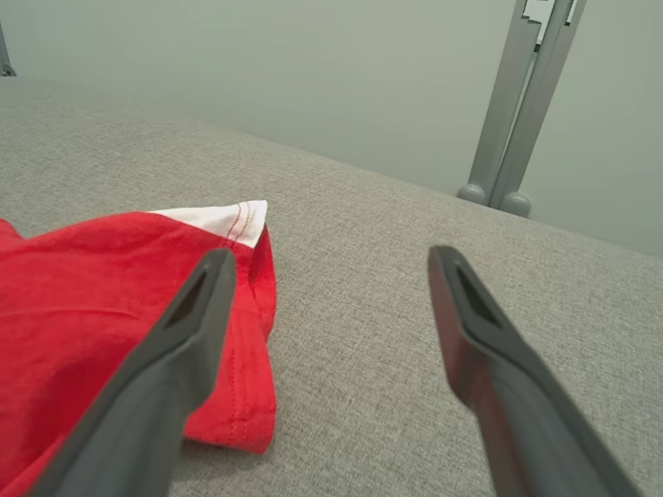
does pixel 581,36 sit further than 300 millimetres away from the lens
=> yep
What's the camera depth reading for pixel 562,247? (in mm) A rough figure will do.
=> approximately 342 millimetres
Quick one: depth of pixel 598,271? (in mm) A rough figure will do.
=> approximately 322 millimetres
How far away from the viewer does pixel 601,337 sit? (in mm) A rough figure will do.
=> approximately 266 millimetres
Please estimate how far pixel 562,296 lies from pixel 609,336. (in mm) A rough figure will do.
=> approximately 33 millimetres
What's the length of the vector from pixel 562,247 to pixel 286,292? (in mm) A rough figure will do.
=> approximately 201 millimetres
